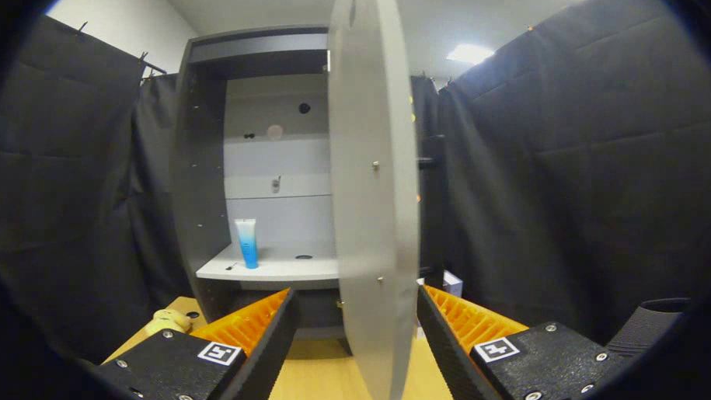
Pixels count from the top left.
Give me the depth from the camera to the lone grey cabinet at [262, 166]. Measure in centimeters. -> 71.8 centimetres
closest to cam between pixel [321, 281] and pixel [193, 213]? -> Pixel [193, 213]
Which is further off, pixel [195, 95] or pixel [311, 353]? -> Pixel [311, 353]
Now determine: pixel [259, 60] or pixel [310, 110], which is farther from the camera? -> Pixel [310, 110]
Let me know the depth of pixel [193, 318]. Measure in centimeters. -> 62.1 centimetres
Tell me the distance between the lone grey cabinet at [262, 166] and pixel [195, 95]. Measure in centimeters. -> 32.4 centimetres
